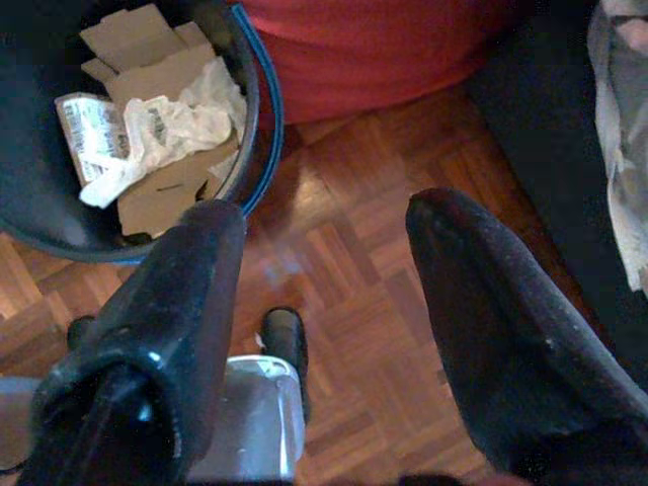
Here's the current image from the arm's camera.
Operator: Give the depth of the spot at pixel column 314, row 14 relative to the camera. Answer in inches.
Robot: 14.8
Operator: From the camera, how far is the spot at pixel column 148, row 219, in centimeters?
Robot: 46.5
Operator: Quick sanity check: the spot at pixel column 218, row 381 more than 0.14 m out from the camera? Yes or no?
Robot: no
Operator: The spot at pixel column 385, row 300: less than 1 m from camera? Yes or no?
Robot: yes
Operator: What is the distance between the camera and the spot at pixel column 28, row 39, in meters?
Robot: 0.426
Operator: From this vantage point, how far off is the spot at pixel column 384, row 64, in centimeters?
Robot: 49.5
